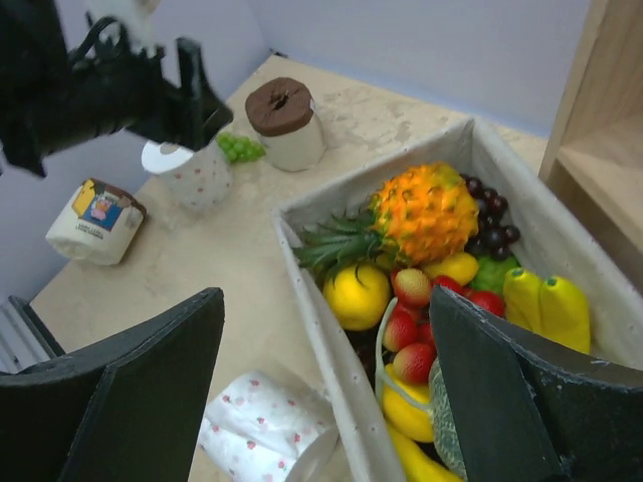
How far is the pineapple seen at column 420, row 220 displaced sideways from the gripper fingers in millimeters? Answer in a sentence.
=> I'd say 85 mm right.
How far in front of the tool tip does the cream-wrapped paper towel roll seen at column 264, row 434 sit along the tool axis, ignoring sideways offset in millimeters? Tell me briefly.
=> 25 mm forward.
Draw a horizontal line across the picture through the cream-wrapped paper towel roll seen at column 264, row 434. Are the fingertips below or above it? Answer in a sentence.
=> The fingertips appear above the cream-wrapped paper towel roll seen at column 264, row 434 in the picture.
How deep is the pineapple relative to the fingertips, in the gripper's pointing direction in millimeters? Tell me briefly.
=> 172 mm in the pointing direction.
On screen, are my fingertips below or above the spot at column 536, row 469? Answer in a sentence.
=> The fingertips appear above the spot at column 536, row 469 in the picture.
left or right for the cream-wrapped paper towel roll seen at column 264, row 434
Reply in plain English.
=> The cream-wrapped paper towel roll seen at column 264, row 434? left.
